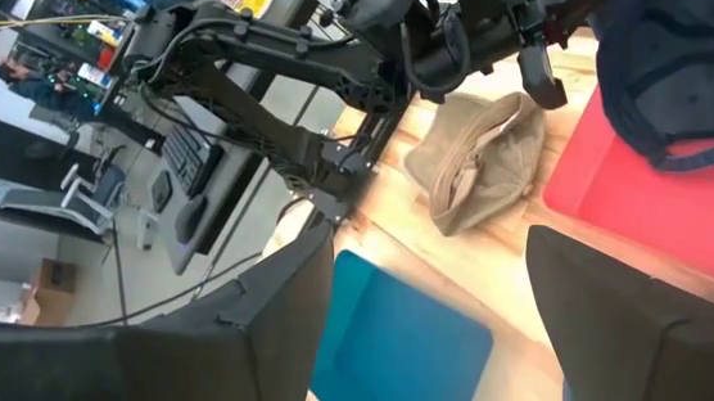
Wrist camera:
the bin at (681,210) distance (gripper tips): 40 cm
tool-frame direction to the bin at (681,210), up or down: down
